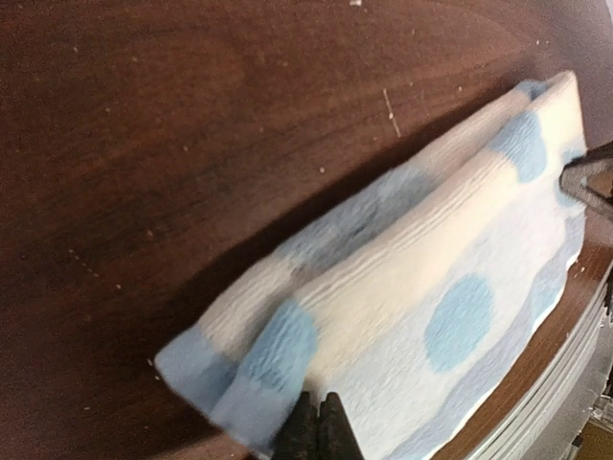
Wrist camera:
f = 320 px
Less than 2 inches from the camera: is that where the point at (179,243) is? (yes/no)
no

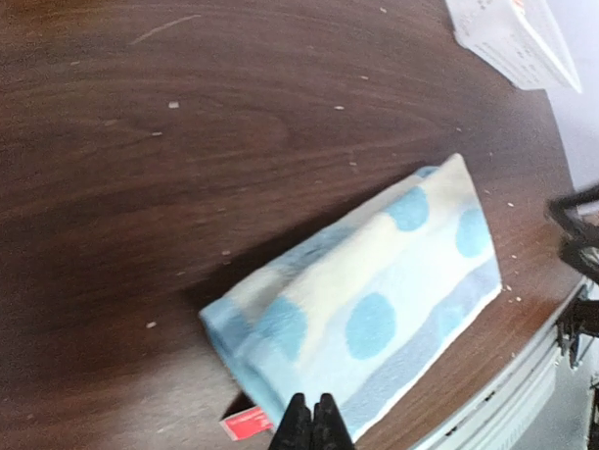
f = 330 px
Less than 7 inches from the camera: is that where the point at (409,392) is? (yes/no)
no

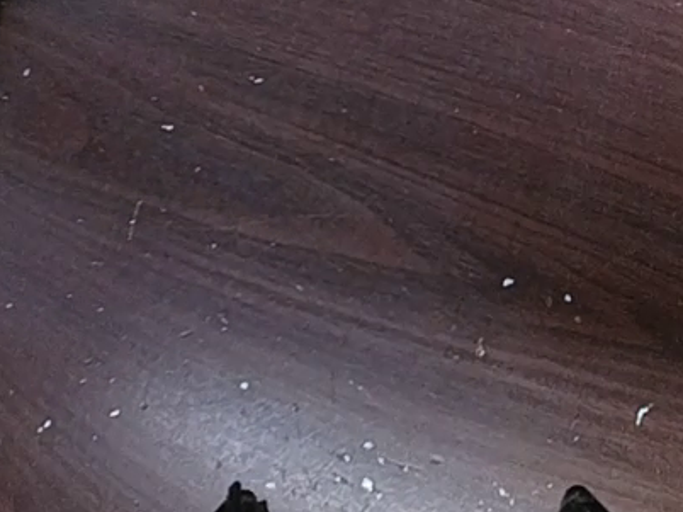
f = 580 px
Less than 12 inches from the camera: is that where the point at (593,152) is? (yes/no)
yes

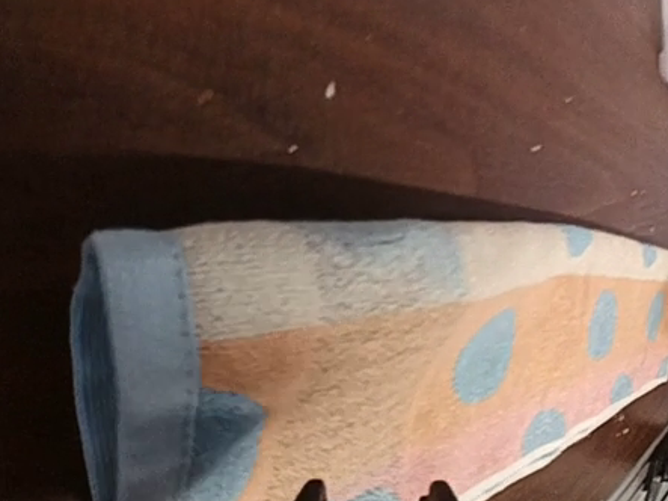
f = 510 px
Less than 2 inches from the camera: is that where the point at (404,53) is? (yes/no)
no

